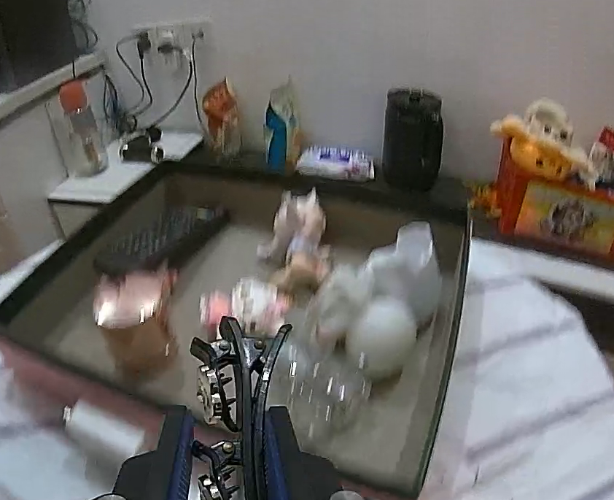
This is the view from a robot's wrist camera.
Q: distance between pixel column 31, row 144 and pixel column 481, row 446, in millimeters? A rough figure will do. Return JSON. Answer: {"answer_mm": 1164}
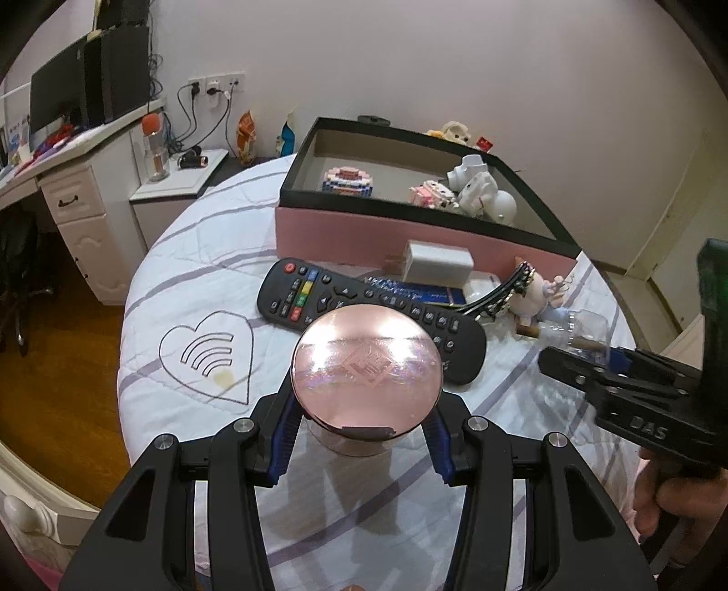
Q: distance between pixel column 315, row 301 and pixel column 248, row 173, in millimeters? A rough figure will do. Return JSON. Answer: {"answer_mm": 233}
